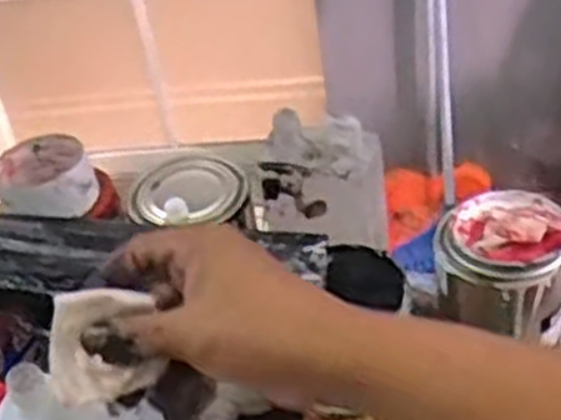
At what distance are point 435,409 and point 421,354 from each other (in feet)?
0.084

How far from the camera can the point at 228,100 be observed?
7.909 ft

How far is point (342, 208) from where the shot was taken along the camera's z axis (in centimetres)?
82.5

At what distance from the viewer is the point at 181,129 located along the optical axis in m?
2.473

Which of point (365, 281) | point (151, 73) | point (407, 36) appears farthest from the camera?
point (151, 73)

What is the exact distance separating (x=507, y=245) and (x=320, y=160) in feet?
0.549

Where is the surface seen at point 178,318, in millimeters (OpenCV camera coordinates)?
(-49, 52, 469)

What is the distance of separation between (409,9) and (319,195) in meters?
1.382

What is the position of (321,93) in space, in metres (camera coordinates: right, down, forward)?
(0.099, -0.280, 2.344)

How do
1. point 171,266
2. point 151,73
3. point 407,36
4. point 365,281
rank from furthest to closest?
point 151,73 > point 407,36 > point 365,281 > point 171,266

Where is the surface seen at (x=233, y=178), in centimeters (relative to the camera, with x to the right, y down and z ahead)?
(-4.3, -2.9, 89.4)

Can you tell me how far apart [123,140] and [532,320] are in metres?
1.841

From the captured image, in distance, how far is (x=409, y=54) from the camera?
218.7 cm

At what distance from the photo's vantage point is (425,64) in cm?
218.1

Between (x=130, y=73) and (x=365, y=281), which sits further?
(x=130, y=73)

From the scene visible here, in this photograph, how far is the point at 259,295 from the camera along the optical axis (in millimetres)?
465

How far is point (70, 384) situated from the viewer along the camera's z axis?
499 millimetres

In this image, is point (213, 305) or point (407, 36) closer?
point (213, 305)

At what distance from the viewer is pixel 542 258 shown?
2.495ft

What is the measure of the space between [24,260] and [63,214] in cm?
6.9

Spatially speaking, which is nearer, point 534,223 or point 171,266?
point 171,266

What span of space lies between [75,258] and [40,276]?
0.030 m

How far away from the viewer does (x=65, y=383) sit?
0.501 metres
